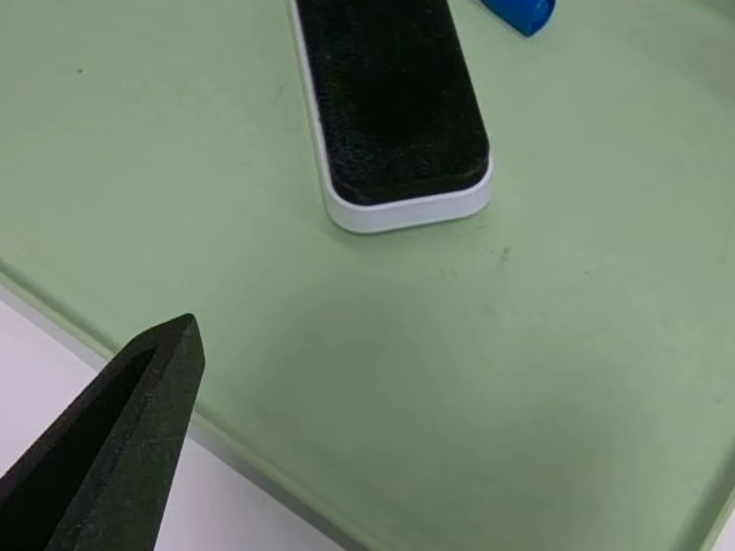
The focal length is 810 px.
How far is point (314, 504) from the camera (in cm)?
25.1
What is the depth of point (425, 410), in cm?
27.1
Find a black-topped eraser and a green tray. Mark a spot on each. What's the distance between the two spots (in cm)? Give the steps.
Black-topped eraser: at (401, 134), depth ≈ 27.2 cm
Green tray: at (501, 380), depth ≈ 27.6 cm
Offset across the image ≈ 8.9 cm
Depth offset = 27.6 - 27.2 = 0.4 cm
Total distance = √(offset across the image² + depth offset²) = √(8.9² + 0.4²) = 8.9 cm
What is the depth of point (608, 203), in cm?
30.3
